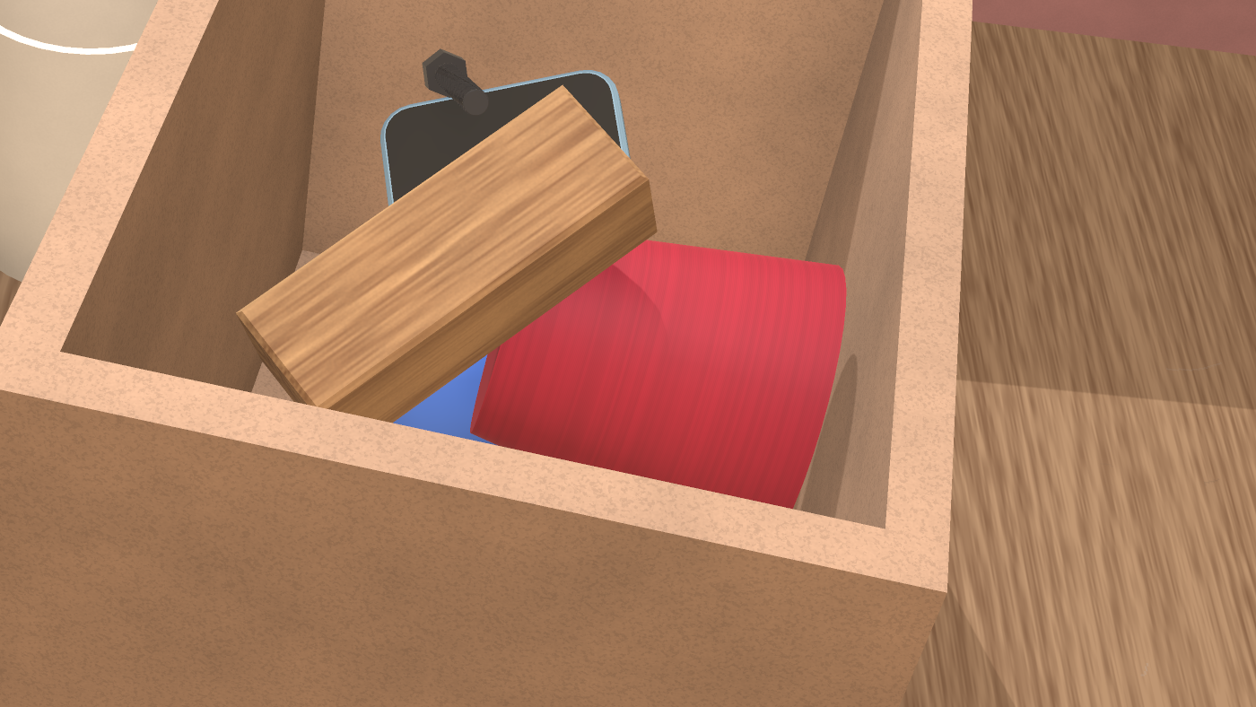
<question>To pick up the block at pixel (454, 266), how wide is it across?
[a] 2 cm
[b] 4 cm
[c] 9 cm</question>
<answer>b</answer>
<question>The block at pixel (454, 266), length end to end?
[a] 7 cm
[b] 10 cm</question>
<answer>b</answer>
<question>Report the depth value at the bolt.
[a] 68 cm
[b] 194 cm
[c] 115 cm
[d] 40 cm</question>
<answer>a</answer>
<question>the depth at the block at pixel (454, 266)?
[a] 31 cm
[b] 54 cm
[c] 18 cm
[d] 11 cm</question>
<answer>b</answer>
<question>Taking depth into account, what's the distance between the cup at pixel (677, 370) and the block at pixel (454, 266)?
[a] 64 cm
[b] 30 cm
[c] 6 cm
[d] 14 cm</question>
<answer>c</answer>
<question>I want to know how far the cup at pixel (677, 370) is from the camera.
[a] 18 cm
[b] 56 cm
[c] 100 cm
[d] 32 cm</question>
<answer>b</answer>
